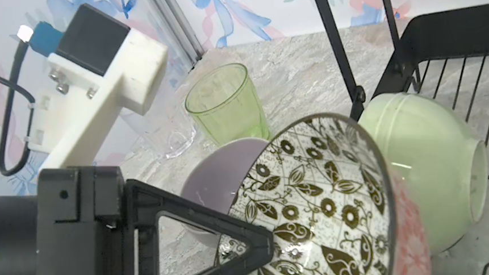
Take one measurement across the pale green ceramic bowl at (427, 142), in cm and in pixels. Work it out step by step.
Physical size ≈ 8.8 cm
Edges: (399, 94), (471, 224)
Apparent size = √((471 − 399)² + (224 − 94)²) = 149 px
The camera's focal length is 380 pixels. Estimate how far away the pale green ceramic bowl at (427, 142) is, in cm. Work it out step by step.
Depth = focal length × physical size ÷ apparent size = 380 × 8.8 ÷ 149 = 22.4 cm
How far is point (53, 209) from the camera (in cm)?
13.9
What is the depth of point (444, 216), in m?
0.23
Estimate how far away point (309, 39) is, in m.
0.61
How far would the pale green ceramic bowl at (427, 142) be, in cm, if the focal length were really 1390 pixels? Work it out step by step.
Depth = focal length × physical size ÷ apparent size = 1390 × 8.8 ÷ 149 = 82.1 cm
